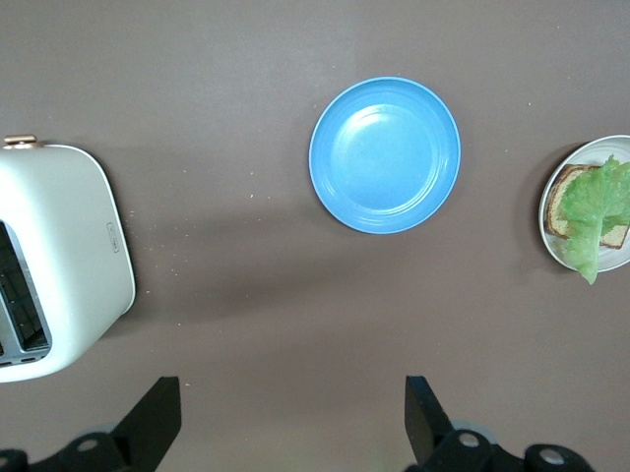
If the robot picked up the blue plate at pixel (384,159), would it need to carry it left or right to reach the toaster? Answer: left
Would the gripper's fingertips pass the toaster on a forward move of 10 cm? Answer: no
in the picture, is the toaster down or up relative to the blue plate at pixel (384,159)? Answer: down
